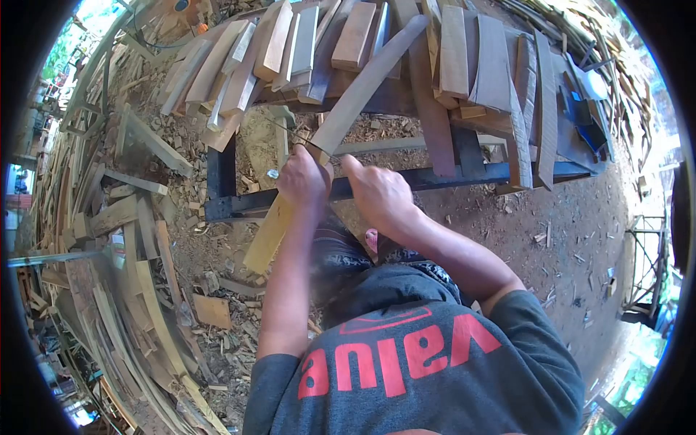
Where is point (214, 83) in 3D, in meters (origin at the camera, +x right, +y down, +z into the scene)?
(-0.296, -0.297, 0.360)

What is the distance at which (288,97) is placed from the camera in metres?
0.389

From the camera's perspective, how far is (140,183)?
3.584 ft

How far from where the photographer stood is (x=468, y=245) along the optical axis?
0.882ft

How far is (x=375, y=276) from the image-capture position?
448 mm

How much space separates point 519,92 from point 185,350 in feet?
7.365

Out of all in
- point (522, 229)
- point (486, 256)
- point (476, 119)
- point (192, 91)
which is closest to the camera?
point (486, 256)

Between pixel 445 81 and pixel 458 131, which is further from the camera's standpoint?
pixel 458 131

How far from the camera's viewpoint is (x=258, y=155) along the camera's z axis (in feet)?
3.567

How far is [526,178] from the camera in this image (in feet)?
0.958

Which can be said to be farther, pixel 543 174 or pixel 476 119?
pixel 543 174

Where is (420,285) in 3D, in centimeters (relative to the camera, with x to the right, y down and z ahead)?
(13.0, 12.0, 37.7)

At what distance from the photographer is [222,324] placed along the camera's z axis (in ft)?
3.678

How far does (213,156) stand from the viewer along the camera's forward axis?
41.9 centimetres

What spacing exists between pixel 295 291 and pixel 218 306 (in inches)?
44.82

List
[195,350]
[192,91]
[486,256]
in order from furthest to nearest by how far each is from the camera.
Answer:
[195,350] → [192,91] → [486,256]

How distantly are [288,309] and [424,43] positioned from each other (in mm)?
553

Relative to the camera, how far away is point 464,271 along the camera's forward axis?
0.269 metres

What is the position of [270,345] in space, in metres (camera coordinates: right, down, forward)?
(-0.107, 0.175, 0.257)

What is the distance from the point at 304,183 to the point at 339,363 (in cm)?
25.4

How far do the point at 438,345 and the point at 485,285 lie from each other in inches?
5.07

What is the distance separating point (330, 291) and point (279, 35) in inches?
23.38
